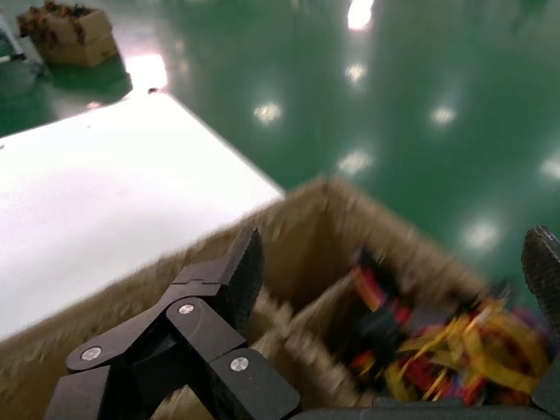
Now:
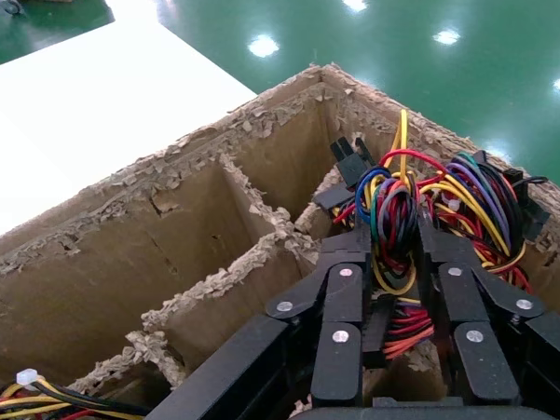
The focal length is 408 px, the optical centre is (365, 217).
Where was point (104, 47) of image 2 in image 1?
[124, 120]
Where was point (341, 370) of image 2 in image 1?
on the gripper
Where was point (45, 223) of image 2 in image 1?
[70, 317]
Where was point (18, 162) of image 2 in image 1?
[27, 226]
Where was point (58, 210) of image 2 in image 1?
[84, 305]
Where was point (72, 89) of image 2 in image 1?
[88, 158]
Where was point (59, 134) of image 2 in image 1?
[70, 201]
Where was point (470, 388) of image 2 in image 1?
on the gripper
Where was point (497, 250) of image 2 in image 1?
hidden
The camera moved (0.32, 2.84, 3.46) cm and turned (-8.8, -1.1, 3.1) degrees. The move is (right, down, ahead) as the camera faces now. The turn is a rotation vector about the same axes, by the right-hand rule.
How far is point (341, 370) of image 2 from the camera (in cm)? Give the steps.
In image 1: it moves with the camera, so can't triangulate
Depth ≈ 7.8 cm
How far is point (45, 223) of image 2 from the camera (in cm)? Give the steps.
In image 1: (70, 317)
Lens distortion: small
Corrected for the turn = (70, 317) rotated by (8.8, 1.1, -3.1) degrees = (94, 266)
Disparity in x = 94 − 45 = 49 px
Pixels from centre = 94 − 365 = -271 px
Depth = (focal length × move right − pixels from centre × move ahead) ÷ disparity = (408 × 0.32 − (-271) × 3.46) ÷ 49 = (130.56 − (-937.66)) ÷ 49 = 1068.22 ÷ 49 = 21.8 cm
